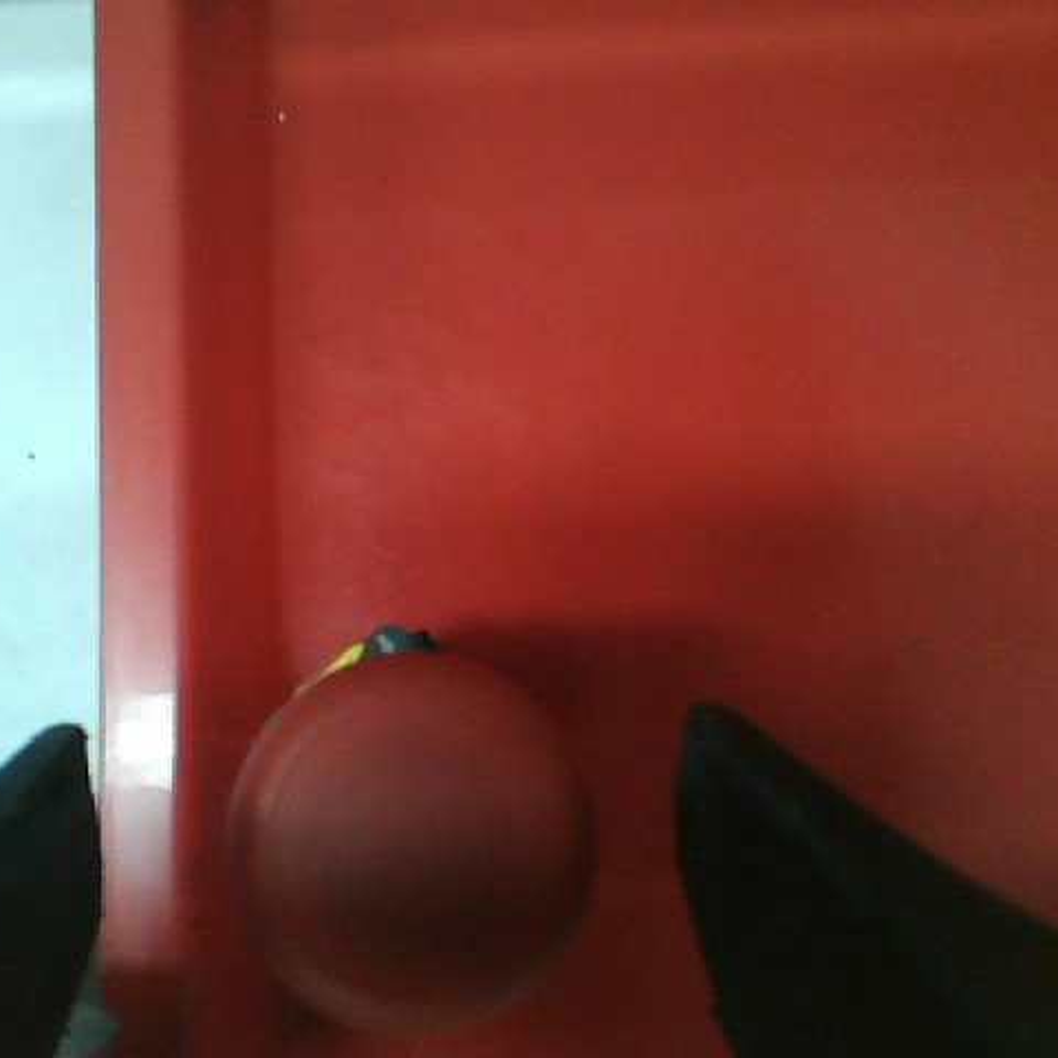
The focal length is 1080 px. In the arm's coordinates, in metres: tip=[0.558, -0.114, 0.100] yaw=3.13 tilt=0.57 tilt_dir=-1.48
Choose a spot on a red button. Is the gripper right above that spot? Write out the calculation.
Red button: pixel (411, 849)
Spot straight below the gripper: (409, 801)
Offset right in the image ~ 0.001 m
Offset up in the image ~ -0.004 m
Image right, in the arm's axes = (cos(yaw), sin(yaw)) = (cos(3.13), sin(3.13)) = (-1.000, 0.012)
Image up, in the arm's axes = (-sin(yaw), cos(yaw)) = (-0.012, -1.000)
Move = offset right * image right + offset up * image up = 0.001 * (-1.000, 0.012) + (-0.004) * (-0.012, -1.000) = (-0.001, 0.004) m
Target = tip + move = (0.558, -0.114) + (-0.001, 0.004) = (0.557, -0.110) m
Distance to move = sqrt((-0.001)**2 + 0.004**2) = 0.004 m
Lined up (within 0.02 m)? 0.004 < 0.02, so yes
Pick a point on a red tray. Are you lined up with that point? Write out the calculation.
Red tray: pixel (675, 397)
Spot straight below the gripper: (409, 801)
Offset right in the image ~ 0.044 m
Offset up in the image ~ 0.063 m
Image right, in the arm's axes = (cos(yaw), sin(yaw)) = (cos(3.13), sin(3.13)) = (-1.000, 0.012)
Image up, in the arm's axes = (-sin(yaw), cos(yaw)) = (-0.012, -1.000)
Move = offset right * image right + offset up * image up = 0.044 * (-1.000, 0.012) + 0.063 * (-0.012, -1.000) = (-0.045, -0.062) m
Target = tip + move = (0.558, -0.114) + (-0.045, -0.062) = (0.513, -0.176) m
Distance to move = sqrt((-0.045)**2 + (-0.062)**2) = 0.077 m
Lined up (within 0.02 m)? 0.077 >= 0.02, so no
